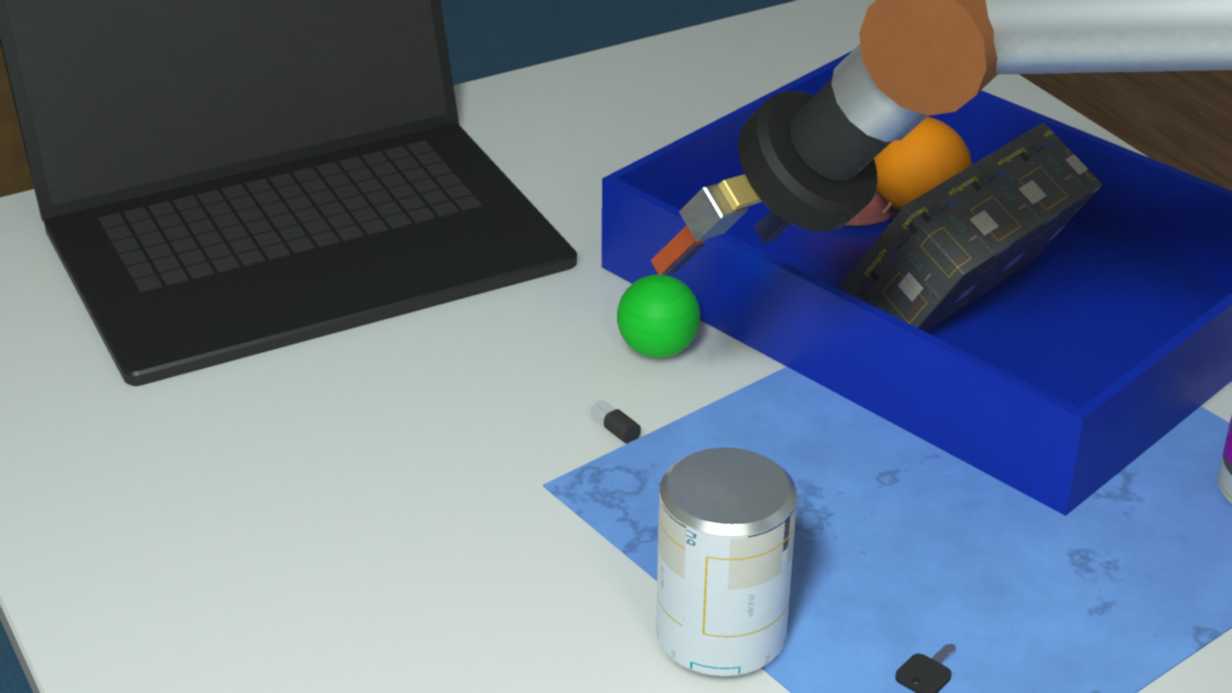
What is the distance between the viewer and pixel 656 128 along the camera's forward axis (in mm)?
1620

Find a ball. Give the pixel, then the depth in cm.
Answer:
(658,316), 131.8 cm

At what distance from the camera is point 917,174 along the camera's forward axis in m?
1.39

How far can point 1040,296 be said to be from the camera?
55.59 inches

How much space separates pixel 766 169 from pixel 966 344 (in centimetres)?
34.3

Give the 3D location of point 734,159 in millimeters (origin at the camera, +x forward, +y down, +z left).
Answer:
(1499, -141, -89)

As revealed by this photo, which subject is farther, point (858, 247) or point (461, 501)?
point (858, 247)

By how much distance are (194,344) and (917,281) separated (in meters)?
0.49

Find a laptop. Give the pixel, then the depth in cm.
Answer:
(258,171), 153.5 cm

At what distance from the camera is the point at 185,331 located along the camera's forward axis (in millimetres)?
1356

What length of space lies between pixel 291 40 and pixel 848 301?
0.51 meters

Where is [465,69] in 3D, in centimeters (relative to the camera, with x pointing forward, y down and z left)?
(349.7, -49.0, 26.5)

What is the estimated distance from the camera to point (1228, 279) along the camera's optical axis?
1418 mm

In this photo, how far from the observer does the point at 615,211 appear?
4.614 ft

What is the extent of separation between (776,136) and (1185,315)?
45.3 centimetres

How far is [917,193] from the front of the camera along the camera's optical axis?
139.2cm

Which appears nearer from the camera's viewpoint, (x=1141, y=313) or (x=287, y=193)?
(x=1141, y=313)

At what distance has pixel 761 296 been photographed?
1.33 metres

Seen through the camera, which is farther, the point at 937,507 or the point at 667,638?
the point at 937,507
